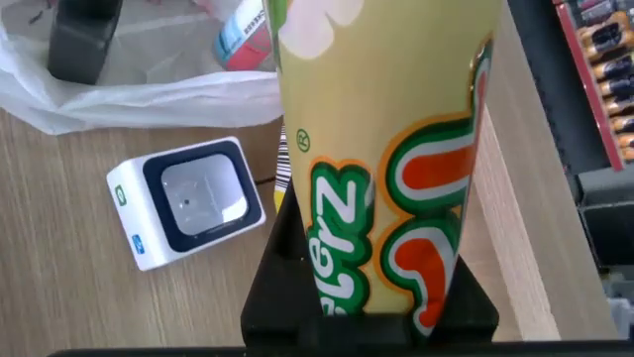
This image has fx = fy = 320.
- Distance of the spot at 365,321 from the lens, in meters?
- about 0.063m
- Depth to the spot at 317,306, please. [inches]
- about 2.9in
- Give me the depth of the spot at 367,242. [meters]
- about 0.061m
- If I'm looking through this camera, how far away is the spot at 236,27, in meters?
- about 0.354m
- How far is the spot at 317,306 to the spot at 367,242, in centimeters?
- about 2.3cm
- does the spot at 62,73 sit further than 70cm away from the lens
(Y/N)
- N
